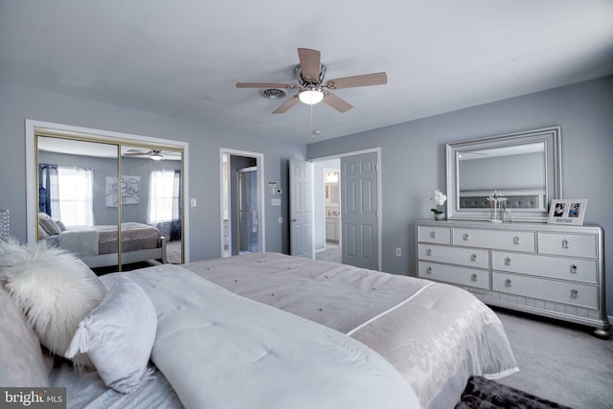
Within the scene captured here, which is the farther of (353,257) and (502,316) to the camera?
(353,257)

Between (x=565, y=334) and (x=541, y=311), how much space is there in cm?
25

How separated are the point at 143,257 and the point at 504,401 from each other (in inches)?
157

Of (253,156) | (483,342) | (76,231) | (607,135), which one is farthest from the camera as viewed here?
(253,156)

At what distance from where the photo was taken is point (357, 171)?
4707 mm

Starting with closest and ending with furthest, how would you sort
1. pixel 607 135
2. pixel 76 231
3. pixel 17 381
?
pixel 17 381
pixel 607 135
pixel 76 231

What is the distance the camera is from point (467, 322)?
1.37m

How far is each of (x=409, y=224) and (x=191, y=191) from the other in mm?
3332

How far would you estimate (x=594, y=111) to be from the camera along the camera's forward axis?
2723 millimetres

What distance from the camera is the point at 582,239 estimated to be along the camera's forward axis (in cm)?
250

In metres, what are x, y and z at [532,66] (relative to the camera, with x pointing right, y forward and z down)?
(2.09, 2.46, -1.28)

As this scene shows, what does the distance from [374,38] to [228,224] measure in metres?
4.80

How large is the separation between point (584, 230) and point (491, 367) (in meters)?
1.96

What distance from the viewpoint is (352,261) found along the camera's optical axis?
476 cm

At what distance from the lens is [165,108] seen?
11.2 ft

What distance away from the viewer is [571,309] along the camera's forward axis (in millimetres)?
2555

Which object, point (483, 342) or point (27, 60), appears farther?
point (27, 60)

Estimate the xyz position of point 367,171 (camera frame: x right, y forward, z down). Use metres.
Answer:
(1.04, 4.57, -0.56)

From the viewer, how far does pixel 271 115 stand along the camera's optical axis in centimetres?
367

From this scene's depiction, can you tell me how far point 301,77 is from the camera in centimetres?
231

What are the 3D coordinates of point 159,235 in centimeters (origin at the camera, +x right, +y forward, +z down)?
(-209, 377, 44)

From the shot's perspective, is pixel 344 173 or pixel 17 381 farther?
pixel 344 173

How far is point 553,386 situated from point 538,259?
4.38 ft
